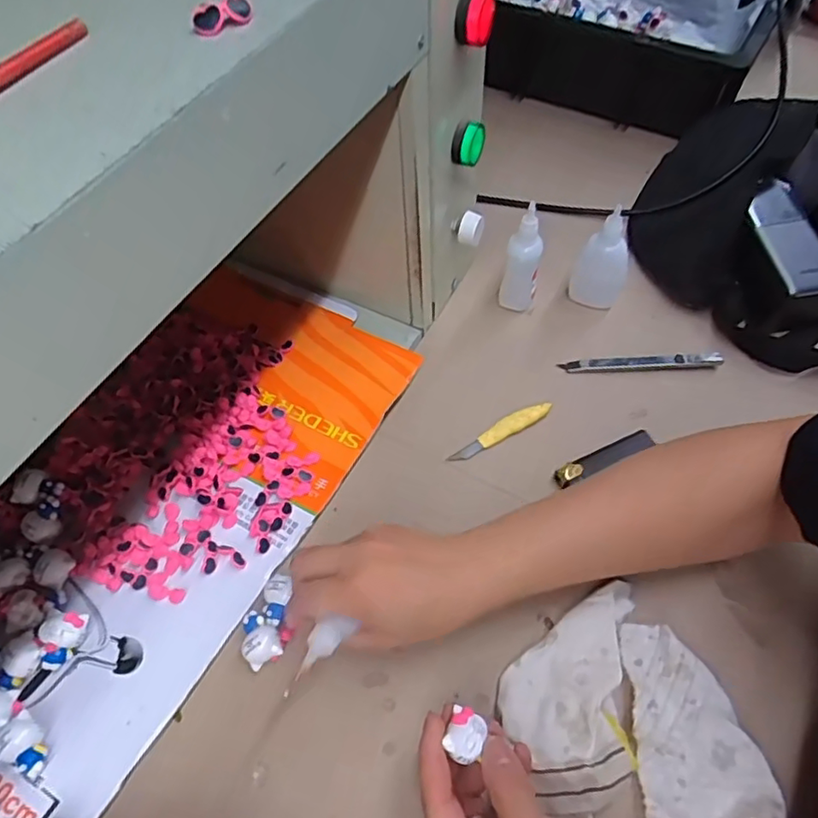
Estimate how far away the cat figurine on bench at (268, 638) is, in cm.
38.7
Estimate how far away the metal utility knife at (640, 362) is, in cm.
49.9
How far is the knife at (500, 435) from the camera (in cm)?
46.6
